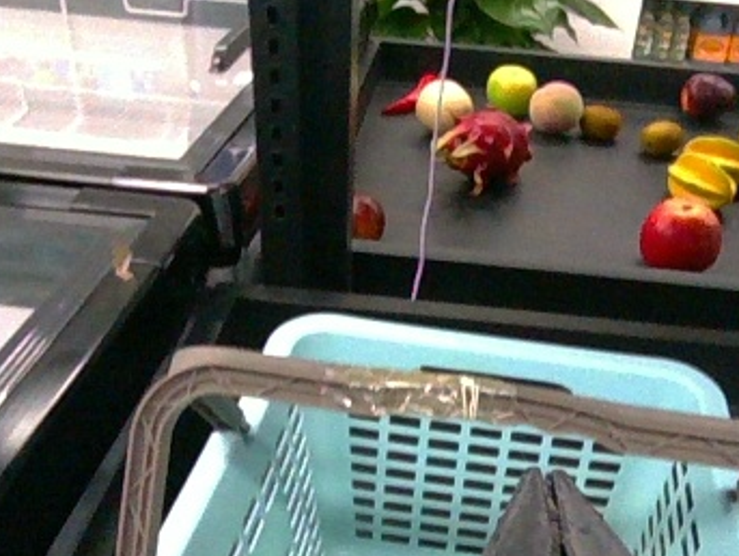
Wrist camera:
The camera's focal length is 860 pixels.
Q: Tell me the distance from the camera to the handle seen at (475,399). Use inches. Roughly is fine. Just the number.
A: 12
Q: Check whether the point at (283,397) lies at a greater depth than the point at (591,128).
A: No.
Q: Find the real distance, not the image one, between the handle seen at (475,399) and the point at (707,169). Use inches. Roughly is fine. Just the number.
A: 39
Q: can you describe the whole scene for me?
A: there's a slotted plastic basket in the foreground with a grey-brown handle across it, and the dark tip of a gripper pokes in at the bottom. behind it is a black display shelf holding a dragon fruit, star fruit and several other round fruits, with green leaves further back. on the left are some black-framed cases with glass-like tops.
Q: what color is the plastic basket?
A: it's light blue, leaning a bit towards turquoise.
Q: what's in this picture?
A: an empty plastic basket sits in front of a dark shelf with various fruits spread out on it.
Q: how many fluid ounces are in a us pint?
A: there are 16 us fluid ounces in a us pint.
